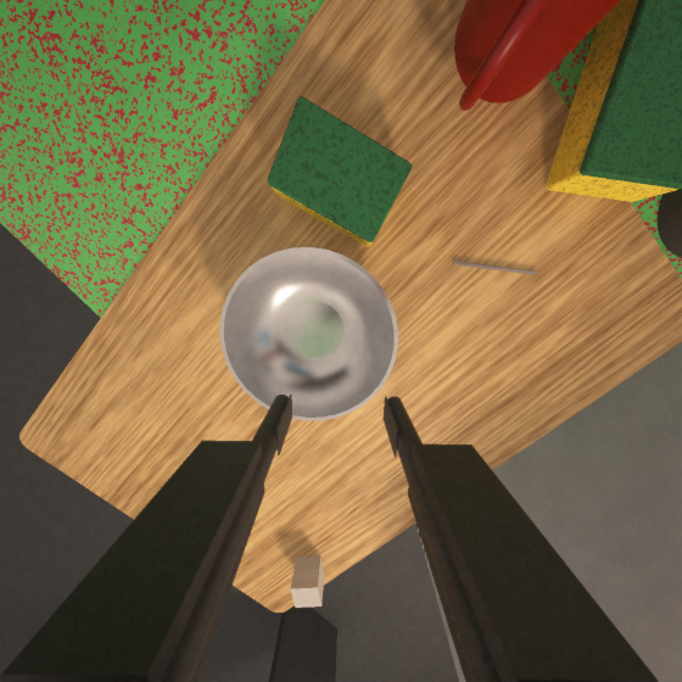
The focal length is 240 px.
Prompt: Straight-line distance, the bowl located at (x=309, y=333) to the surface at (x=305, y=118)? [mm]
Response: 154

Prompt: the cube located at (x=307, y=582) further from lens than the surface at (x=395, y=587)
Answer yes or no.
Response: no

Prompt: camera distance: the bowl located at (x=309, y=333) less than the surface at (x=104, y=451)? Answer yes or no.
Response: yes

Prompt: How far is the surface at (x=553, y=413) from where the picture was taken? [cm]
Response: 24.1

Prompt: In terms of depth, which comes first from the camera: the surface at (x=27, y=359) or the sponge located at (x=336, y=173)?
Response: sponge located at (x=336, y=173)

